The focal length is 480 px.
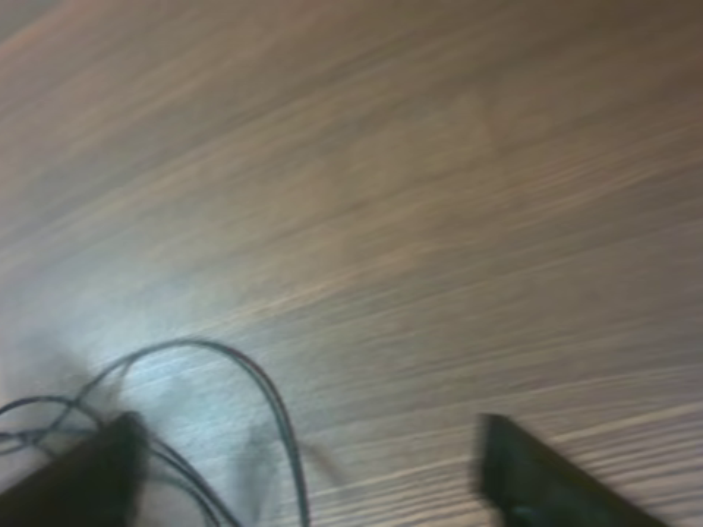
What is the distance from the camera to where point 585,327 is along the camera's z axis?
10.94 inches

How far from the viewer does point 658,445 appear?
10.18 inches

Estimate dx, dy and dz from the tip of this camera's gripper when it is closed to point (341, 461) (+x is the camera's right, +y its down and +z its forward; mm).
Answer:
(1, 91, 205)

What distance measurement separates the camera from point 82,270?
38.7 cm

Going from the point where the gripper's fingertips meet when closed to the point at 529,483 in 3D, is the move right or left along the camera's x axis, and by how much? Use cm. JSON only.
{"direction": "right", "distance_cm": 3.5}

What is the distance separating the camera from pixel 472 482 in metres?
0.28

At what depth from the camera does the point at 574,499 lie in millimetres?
65

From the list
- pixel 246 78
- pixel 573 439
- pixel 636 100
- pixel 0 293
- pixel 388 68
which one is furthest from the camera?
pixel 0 293

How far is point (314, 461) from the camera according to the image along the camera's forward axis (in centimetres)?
30.5

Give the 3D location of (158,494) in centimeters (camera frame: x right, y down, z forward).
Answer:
(-13.8, 16.6, 33.0)

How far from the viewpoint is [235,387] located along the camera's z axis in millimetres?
329

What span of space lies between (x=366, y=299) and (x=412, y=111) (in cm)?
13.3

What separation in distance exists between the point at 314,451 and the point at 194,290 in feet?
0.48

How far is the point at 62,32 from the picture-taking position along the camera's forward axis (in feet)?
1.48

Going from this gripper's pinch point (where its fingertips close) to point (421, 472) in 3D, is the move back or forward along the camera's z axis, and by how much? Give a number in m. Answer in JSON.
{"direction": "forward", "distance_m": 0.192}

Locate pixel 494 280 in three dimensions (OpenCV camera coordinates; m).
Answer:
(0.086, 0.010, 0.296)

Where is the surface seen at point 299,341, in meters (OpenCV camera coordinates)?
(-0.036, 0.053, 0.322)

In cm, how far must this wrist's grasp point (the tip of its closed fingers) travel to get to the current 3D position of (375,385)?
21.4

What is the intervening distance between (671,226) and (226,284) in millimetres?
282

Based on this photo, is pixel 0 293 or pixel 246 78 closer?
pixel 246 78

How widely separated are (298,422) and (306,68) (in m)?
0.26

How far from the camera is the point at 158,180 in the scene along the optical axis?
382 mm

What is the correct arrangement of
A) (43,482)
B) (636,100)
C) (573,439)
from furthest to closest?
(636,100)
(573,439)
(43,482)

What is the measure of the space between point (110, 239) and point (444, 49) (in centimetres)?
30.1

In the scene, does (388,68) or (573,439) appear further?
(388,68)

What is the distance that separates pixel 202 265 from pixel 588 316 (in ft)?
0.85
